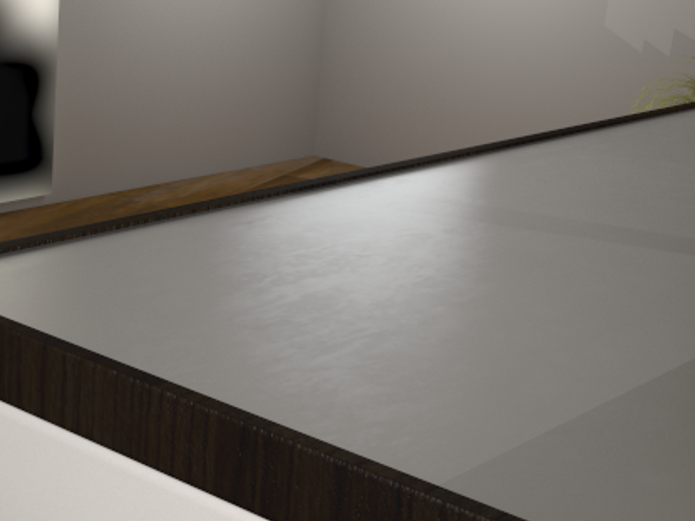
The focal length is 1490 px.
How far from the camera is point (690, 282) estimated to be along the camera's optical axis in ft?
4.13

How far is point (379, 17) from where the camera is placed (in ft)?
22.4

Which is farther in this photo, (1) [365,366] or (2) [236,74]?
(2) [236,74]

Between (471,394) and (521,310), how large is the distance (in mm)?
197

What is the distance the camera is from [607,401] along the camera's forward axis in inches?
38.1

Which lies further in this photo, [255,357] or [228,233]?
[228,233]

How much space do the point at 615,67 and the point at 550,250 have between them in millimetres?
4978

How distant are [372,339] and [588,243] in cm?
38

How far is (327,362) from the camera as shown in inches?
39.0

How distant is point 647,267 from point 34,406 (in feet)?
1.86

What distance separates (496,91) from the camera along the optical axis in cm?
651

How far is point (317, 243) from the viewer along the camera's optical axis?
1.28 metres

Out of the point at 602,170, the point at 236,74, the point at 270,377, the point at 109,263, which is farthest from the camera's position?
the point at 236,74

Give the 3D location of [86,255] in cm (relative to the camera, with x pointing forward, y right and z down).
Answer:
(118, -21, 0)

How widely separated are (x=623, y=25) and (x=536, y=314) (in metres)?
5.15

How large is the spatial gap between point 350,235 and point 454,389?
1.22ft

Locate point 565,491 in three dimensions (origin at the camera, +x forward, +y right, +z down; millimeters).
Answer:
(827, 117, 124)

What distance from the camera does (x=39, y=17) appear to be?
18.2 ft

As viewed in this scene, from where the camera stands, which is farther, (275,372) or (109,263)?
(109,263)

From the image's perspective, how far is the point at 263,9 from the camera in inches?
261

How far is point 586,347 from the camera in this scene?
42.1 inches

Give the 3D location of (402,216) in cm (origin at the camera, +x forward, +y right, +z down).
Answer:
(140, 5, -4)

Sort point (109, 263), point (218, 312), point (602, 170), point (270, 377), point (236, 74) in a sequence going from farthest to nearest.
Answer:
point (236, 74), point (602, 170), point (109, 263), point (218, 312), point (270, 377)
